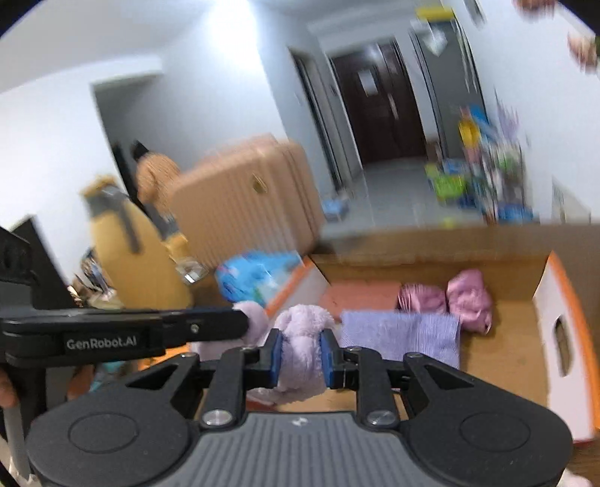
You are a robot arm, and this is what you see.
How far is the surface at x=363, y=140 from where the picture was taken?
It's 13.6 feet away.
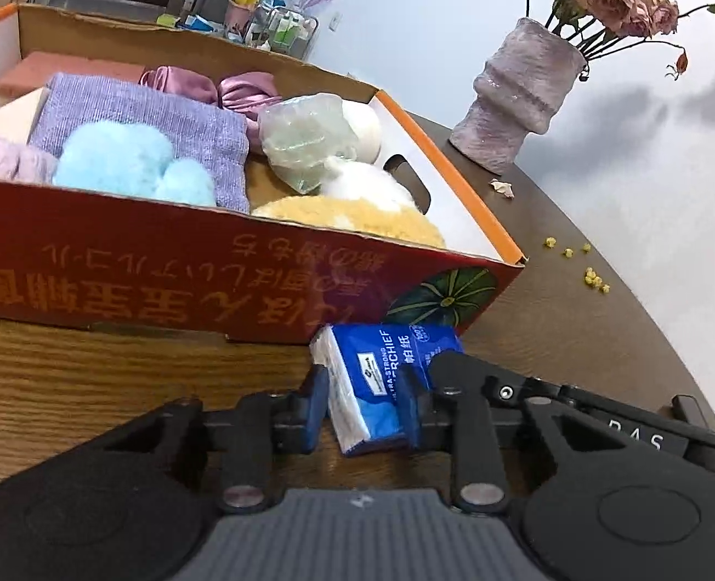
How far is the surface at x=401, y=4 from where the picture was taken?
It's 3.8 feet away.
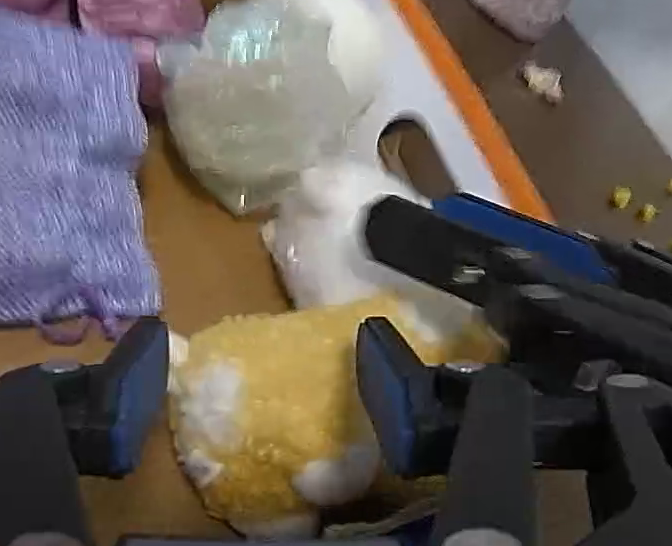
How far is the surface at x=561, y=90 from where the picture was taken?
It's 1.9 feet away.
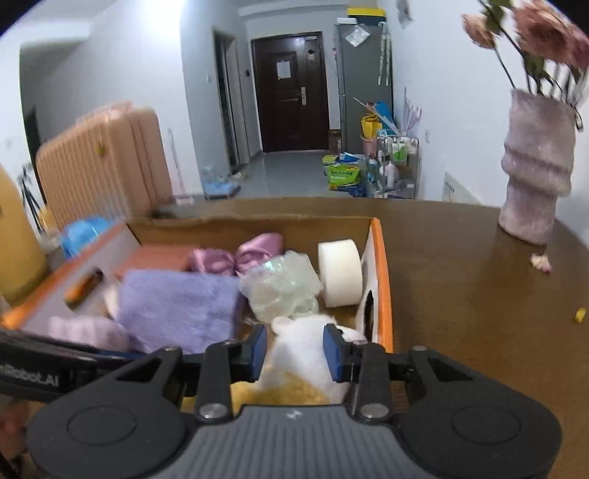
How far is the surface at x=269, y=406 from where the picture was taken?
It's 0.2 feet away.
